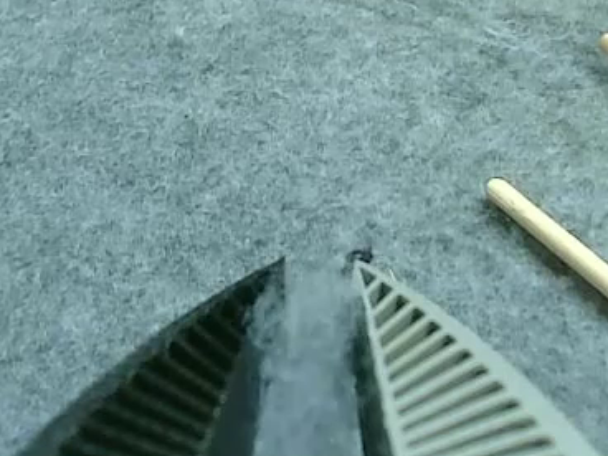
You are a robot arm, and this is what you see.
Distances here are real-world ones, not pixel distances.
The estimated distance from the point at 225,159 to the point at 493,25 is 8.1 centimetres.
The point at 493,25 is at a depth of 19.8 centimetres.
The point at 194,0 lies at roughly 22.4 centimetres from the camera.
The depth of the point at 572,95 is 18.6 centimetres.
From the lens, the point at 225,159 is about 20.1 centimetres away.
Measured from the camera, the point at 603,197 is 17.5 centimetres away.
